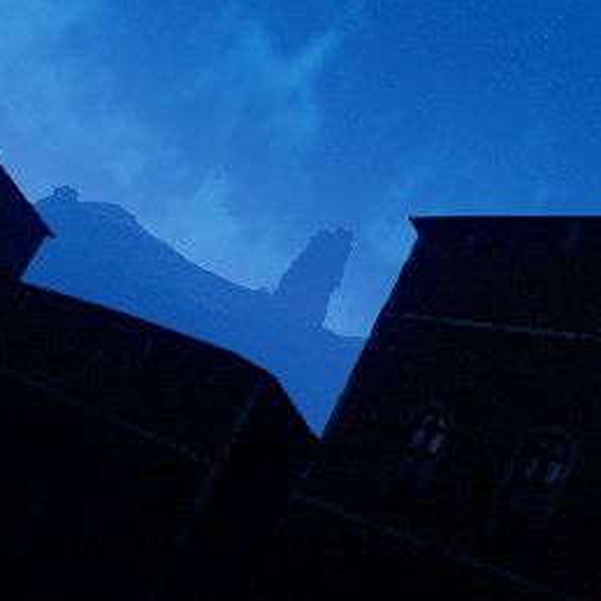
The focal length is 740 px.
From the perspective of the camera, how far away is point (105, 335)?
16943mm

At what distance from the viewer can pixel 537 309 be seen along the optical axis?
13.5 m

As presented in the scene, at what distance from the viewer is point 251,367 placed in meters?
15.3

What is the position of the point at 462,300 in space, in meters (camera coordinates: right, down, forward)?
(2.88, 0.08, 14.40)

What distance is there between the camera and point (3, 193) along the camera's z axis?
24.0 meters

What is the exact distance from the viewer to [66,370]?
1678 centimetres

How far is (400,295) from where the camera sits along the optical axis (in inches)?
601

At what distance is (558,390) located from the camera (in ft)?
40.7

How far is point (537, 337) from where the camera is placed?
13.1 meters

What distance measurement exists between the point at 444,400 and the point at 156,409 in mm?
6043

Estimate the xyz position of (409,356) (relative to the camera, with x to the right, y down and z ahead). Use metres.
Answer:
(1.96, 1.09, 14.30)

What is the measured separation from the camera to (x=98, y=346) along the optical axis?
55.3 ft

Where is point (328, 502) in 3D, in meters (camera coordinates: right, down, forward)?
(0.49, 3.67, 13.35)
